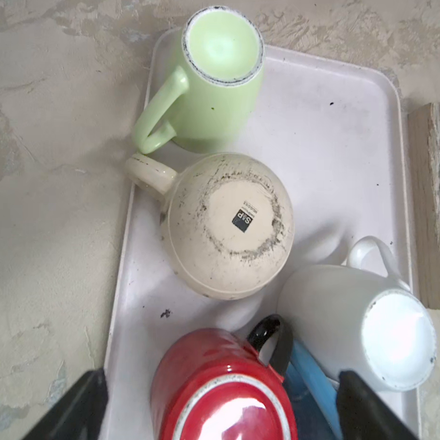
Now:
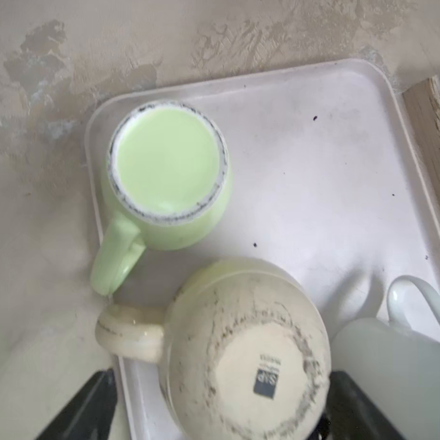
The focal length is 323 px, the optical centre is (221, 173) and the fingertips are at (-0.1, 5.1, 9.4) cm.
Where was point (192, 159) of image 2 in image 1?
[239, 51]
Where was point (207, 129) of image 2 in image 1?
[255, 37]
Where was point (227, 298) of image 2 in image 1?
[232, 161]
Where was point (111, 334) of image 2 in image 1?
[139, 162]
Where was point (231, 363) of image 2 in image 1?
[222, 196]
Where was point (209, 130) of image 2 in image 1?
[256, 38]
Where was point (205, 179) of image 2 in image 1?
[244, 66]
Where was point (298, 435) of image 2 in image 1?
[254, 265]
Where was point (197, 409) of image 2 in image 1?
[189, 219]
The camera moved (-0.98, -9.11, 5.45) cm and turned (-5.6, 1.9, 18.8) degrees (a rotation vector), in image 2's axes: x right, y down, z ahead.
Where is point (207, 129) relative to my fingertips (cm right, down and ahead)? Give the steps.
In image 1: (255, 37)
Lens distortion: small
Corrected for the turn = (255, 37) rotated by (5.6, -1.9, -18.8) degrees = (193, -3)
Shift in y = -3 - 129 = -132 px
Pixels from centre = -3 - 173 = -176 px
Depth = (focal length × move down - pixels from centre × move ahead) / shift = (323 × (-9.11) - (-176) × 5.45) / (-132) = (-2942.53 - (-959.2)) / (-132) = -1983.33 / (-132) = 15.0 cm
Right of the camera ≈ -0.7 cm
Down from the camera ≈ -1.9 cm
Offset = (right, down, depth) - fingertips = (-0.7, -1.9, 15.0) - (-0.1, 5.1, 9.4) = (-0.6, -7.0, 5.6) cm
Between the fingers? no
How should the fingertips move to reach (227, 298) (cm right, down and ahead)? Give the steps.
In image 1: (232, 161)
Lens distortion: small
Corrected for the turn = (232, 161) rotated by (5.6, -1.9, -18.8) degrees = (212, 129)
Shift in y = 129 - 298 = -169 px
Pixels from centre = 129 - 173 = -44 px
Depth = (focal length × move down - pixels from centre × move ahead) / shift = (323 × (-9.11) - (-44) × 5.45) / (-169) = (-2942.53 - (-239.8)) / (-169) = -2702.73 / (-169) = 16.0 cm
Right of the camera ≈ 0.3 cm
Down from the camera ≈ 5.8 cm
Offset = (right, down, depth) - fingertips = (0.3, 5.8, 16.0) - (-0.1, 5.1, 9.4) = (0.4, 0.7, 6.6) cm
Between the fingers? no
